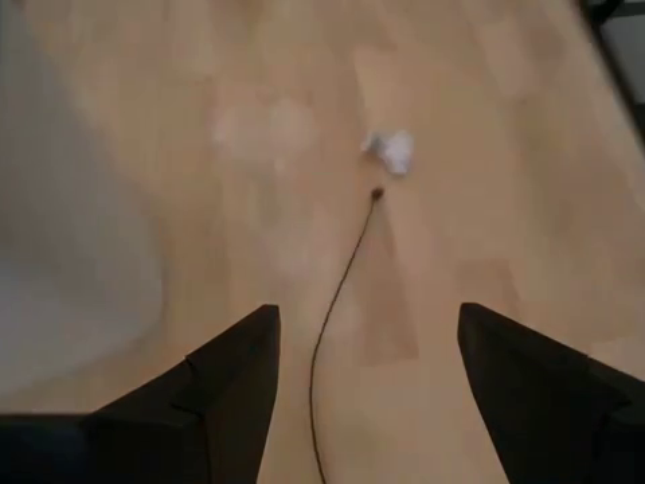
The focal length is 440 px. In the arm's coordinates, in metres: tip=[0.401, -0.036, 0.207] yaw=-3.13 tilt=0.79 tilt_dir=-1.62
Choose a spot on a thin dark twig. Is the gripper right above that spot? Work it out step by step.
Thin dark twig: at (340, 289)
Where the gripper would land: (336, 402)
Gap right in the image: about 0.003 m
Gap up in the image: about 0.078 m
Image right, in the arm's axes = (cos(yaw), sin(yaw)) = (cos(-3.13), sin(-3.13)) = (-1.000, -0.012)
Image up, in the arm's axes = (-sin(yaw), cos(yaw)) = (0.012, -1.000)
Move = gap right * image right + gap up * image up = 0.003 * (-1.000, -0.012) + 0.078 * (0.012, -1.000) = (-0.002, -0.078) m
New position = tip + move = (0.401, -0.036) + (-0.002, -0.078) = (0.399, -0.114) m
Distance to move = sqrt((-0.002)^2 + (-0.078)^2) = 0.078 m
Lined up (within 0.02 m)? 0.078 >= 0.02, so no
